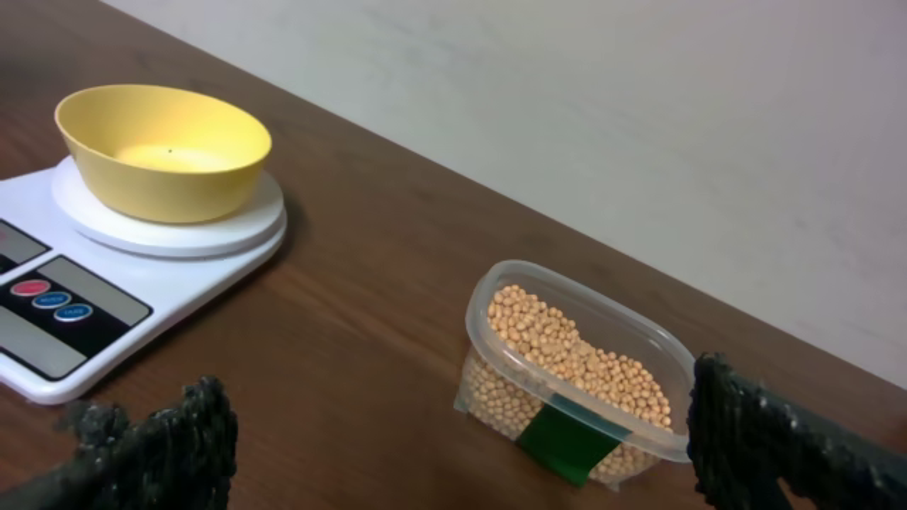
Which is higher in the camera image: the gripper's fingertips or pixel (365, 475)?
the gripper's fingertips
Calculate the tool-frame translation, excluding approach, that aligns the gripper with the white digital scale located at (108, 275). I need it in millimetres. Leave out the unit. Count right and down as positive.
[-196, 49]
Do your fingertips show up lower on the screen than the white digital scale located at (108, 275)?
yes
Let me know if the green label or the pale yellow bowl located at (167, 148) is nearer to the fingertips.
green label
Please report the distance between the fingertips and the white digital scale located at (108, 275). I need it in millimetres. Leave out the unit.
257
